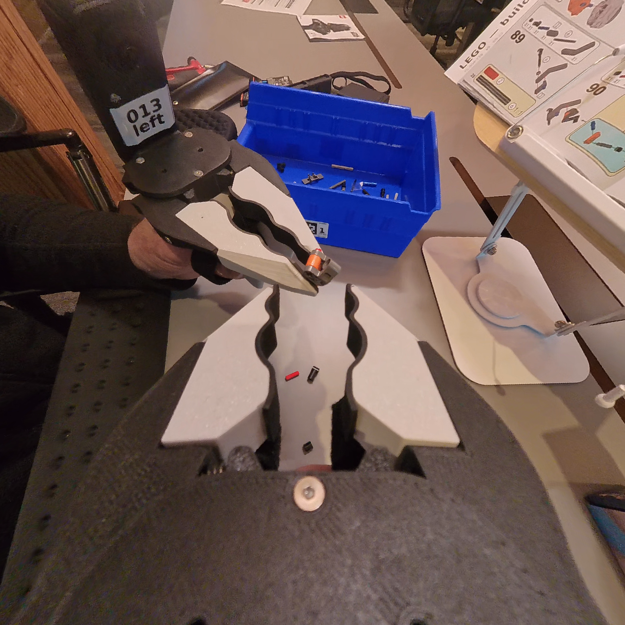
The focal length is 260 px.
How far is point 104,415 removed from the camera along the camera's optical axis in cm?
25.0

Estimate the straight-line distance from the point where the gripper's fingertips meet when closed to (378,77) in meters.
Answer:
0.72

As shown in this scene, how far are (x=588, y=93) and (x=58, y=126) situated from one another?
2.428 ft

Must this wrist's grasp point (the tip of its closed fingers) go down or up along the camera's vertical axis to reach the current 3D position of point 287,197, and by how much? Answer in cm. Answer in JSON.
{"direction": "up", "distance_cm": 6.4}

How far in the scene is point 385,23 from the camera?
2.873 ft

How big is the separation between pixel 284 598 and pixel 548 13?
428 millimetres

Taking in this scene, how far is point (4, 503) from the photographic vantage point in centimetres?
21.9

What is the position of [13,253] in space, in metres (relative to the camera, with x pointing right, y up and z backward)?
(-0.308, 0.060, -0.270)

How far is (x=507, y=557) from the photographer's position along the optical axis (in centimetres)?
4.2

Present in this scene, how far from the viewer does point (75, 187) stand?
50.5cm

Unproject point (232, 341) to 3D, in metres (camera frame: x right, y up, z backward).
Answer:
(-0.028, -0.010, -0.092)

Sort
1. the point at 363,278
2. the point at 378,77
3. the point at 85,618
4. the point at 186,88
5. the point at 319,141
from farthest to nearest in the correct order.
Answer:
1. the point at 378,77
2. the point at 186,88
3. the point at 319,141
4. the point at 363,278
5. the point at 85,618

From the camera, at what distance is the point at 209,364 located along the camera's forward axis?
0.08 meters

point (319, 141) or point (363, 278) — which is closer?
point (363, 278)

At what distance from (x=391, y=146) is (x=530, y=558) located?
50.7cm

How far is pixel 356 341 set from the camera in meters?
0.10

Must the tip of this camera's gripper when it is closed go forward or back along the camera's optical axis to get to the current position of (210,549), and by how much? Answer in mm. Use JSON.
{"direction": "back", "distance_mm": 110}

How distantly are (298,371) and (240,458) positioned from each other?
0.811 feet

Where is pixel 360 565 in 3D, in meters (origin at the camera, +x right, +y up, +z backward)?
(0.008, -0.040, -0.041)

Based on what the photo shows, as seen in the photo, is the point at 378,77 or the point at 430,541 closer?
the point at 430,541

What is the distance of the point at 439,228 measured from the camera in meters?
0.42

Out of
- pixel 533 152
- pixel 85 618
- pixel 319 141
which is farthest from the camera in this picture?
pixel 319 141

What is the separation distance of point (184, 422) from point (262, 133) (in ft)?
1.69

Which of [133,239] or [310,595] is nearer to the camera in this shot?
[310,595]

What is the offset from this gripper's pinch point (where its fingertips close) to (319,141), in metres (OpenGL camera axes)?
(0.011, 0.277, -0.295)

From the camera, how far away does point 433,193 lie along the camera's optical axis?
1.028 feet

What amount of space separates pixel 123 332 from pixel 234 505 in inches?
12.28
